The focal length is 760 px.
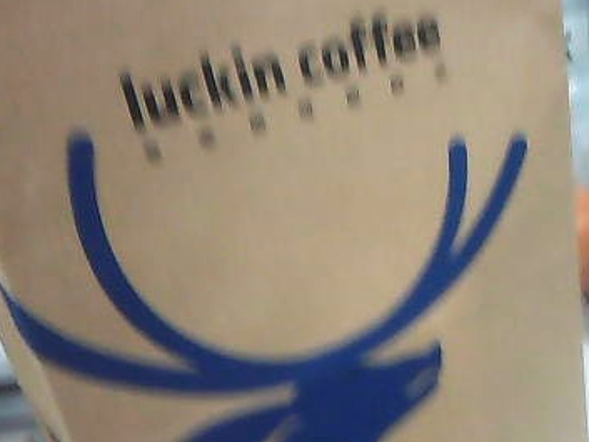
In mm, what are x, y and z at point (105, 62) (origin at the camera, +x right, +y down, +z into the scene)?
(-49, -42, 216)

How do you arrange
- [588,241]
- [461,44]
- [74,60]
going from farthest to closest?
[588,241]
[461,44]
[74,60]

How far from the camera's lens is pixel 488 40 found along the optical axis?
0.266 metres

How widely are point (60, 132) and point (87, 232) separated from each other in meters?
0.028

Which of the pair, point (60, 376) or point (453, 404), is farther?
point (453, 404)

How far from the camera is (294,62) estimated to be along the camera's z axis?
23.7 centimetres

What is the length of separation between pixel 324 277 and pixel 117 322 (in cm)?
6.8

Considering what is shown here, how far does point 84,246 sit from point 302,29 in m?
0.090

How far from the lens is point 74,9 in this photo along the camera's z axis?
0.210 m

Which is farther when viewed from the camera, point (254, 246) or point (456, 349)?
point (456, 349)

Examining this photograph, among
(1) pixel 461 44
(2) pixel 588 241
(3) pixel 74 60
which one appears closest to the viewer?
(3) pixel 74 60

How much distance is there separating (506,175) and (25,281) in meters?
0.169

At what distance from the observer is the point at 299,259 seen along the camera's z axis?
0.824 ft

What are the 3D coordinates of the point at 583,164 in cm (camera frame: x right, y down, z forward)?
(17.3, -3.5, 44.5)

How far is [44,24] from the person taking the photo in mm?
208

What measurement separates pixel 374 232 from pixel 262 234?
0.041 m

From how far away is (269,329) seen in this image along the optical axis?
0.825 ft

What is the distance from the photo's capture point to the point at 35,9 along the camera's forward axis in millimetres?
207

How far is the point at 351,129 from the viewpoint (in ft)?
0.819

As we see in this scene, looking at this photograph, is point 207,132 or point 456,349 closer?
point 207,132

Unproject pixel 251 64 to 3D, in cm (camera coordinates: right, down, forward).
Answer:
(-1.2, -4.6, 23.2)

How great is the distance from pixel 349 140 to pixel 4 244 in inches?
4.19

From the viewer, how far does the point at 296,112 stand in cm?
24.1
